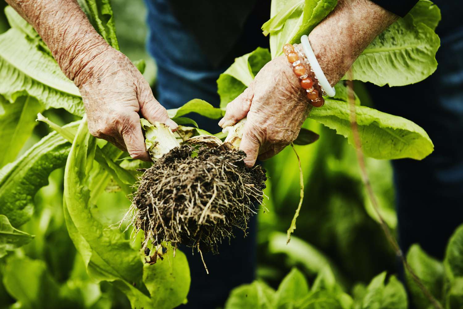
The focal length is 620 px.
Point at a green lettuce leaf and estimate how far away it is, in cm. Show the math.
Location: (376, 131)
Endpoints: (312, 109), (432, 150)
Size in the image = √((432 - 312)² + (150 - 109)²) = 127 px
Actual size ≈ 13.3 cm
Depth = focal length × actual size / size in the image = 620 × 13.3 / 127 = 64.9 cm
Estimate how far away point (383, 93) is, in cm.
83.5
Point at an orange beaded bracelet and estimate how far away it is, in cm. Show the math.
Location: (303, 76)
Endpoints: (285, 44), (320, 106)
Size in the image = √((320 - 285)² + (106 - 44)²) = 71 px
Actual size ≈ 6.7 cm
Depth = focal length × actual size / size in the image = 620 × 6.7 / 71 = 58.5 cm
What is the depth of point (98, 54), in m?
0.618
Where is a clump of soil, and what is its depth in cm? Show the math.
Location: (197, 196)
Endpoints: (133, 216), (265, 176)
Size in the image = √((265 - 133)² + (216 - 176)²) = 138 px
Actual size ≈ 12.7 cm
Depth = focal length × actual size / size in the image = 620 × 12.7 / 138 = 57.1 cm
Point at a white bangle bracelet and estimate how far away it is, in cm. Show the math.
Location: (316, 66)
Endpoints: (301, 36), (331, 96)
Size in the image = √((331 - 301)² + (96 - 36)²) = 67 px
Actual size ≈ 6.3 cm
Depth = focal length × actual size / size in the image = 620 × 6.3 / 67 = 58.3 cm
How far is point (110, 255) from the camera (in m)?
0.637
